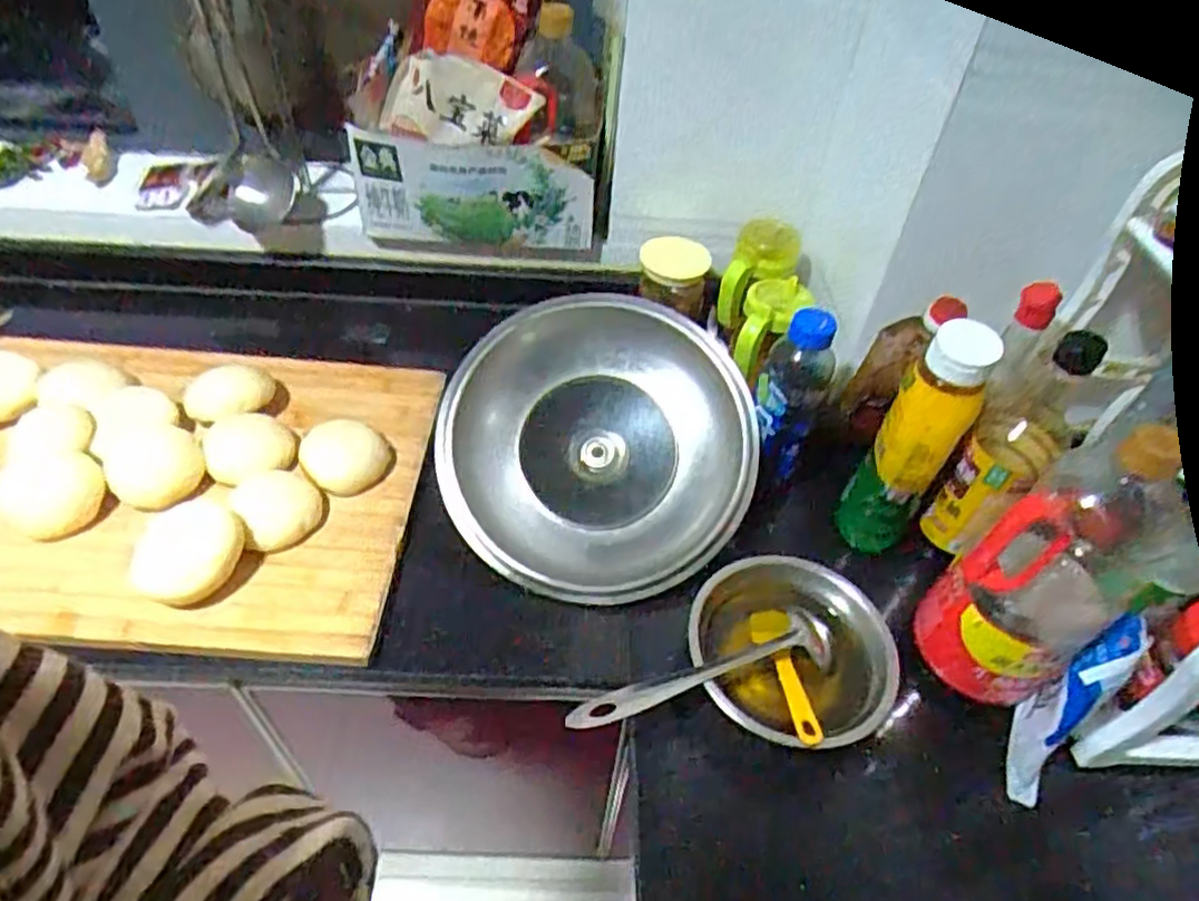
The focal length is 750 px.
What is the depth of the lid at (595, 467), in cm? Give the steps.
Endpoints: (432, 449), (760, 449)
Physical span ≈ 32.1 cm
Span in the image = 760 - 432 = 328 px
Distance from the camera = focal length * physical span / span in the image = 750 * 32.1 / 328 = 73.4 cm
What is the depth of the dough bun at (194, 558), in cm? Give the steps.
Endpoints: (132, 552), (243, 552)
Physical span ≈ 9.6 cm
Span in the image = 243 - 132 = 111 px
Distance from the camera = focal length * physical span / span in the image = 750 * 9.6 / 111 = 64.9 cm
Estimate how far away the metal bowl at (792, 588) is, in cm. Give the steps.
Endpoints: (688, 651), (898, 651)
Physical span ≈ 17.5 cm
Span in the image = 898 - 688 = 210 px
Distance from the camera = focal length * physical span / span in the image = 750 * 17.5 / 210 = 62.5 cm
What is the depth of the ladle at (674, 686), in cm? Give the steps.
Endpoints: (565, 717), (831, 645)
Physical span ≈ 21.7 cm
Span in the image = sqrt((831 - 565)^2 + (717 - 645)^2) = 276 px
Distance from the camera = focal length * physical span / span in the image = 750 * 21.7 / 276 = 59.0 cm
